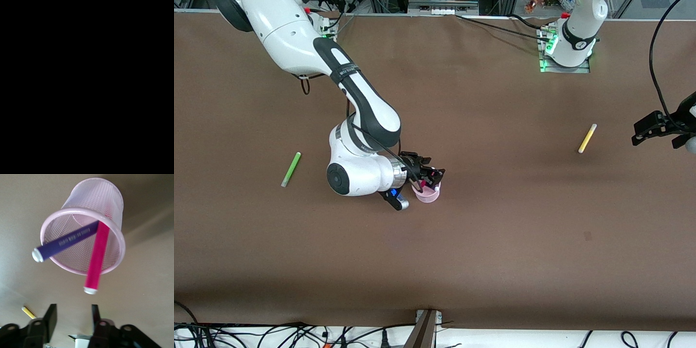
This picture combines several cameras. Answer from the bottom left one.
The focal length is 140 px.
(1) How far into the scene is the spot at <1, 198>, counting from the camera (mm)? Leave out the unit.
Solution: 230
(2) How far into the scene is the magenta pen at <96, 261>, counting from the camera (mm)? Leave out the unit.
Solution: 149
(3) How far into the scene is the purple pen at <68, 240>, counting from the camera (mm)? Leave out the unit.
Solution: 150
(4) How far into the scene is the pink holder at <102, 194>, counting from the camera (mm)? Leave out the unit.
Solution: 153
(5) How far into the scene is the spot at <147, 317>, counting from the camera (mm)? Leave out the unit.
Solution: 438
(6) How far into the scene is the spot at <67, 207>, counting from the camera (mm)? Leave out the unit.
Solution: 126
